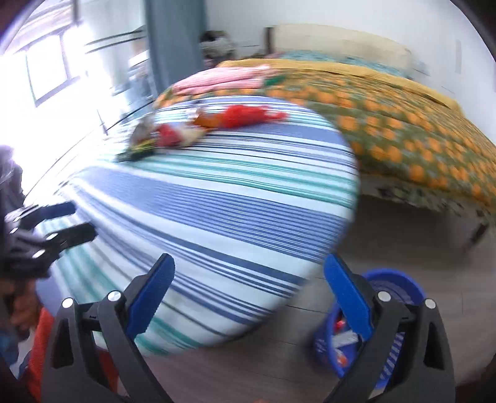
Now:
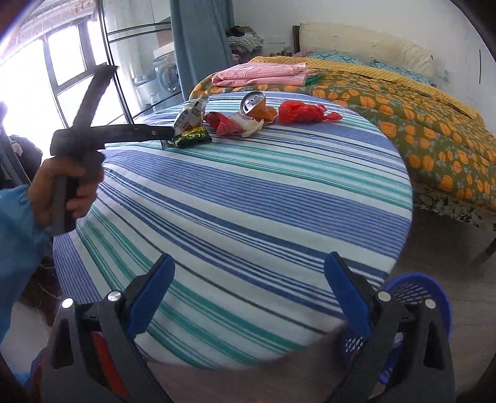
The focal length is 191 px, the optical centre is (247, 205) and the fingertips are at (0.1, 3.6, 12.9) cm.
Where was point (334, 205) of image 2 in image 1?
[251, 208]
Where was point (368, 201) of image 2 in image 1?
[289, 200]
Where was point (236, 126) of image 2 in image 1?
[175, 136]
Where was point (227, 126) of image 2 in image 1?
[168, 137]
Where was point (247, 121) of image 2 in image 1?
[186, 131]
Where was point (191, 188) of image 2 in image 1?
[129, 198]
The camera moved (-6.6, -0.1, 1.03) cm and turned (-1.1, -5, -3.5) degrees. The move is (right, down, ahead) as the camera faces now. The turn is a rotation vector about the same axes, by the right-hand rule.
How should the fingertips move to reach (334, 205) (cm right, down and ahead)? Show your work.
In image 1: (251, 208)
Lens distortion: too large to triangulate
Estimated depth ≈ 17.3 cm
Right of the camera ≈ 8.5 cm
Down from the camera ≈ 0.1 cm
Offset = (right, down, depth) - fingertips = (8.5, 0.1, 17.3) - (0.1, 3.6, 12.9) = (8.4, -3.5, 4.4) cm
Between the fingers? no
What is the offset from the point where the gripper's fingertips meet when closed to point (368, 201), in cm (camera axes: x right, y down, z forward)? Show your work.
In image 1: (289, 200)
Lens distortion: too large to triangulate
Estimated depth ≈ 17.2 cm
Right of the camera ≈ 12.6 cm
Down from the camera ≈ -0.4 cm
Offset = (right, down, depth) - fingertips = (12.6, -0.4, 17.2) - (0.1, 3.6, 12.9) = (12.5, -4.0, 4.3) cm
Between the fingers? no
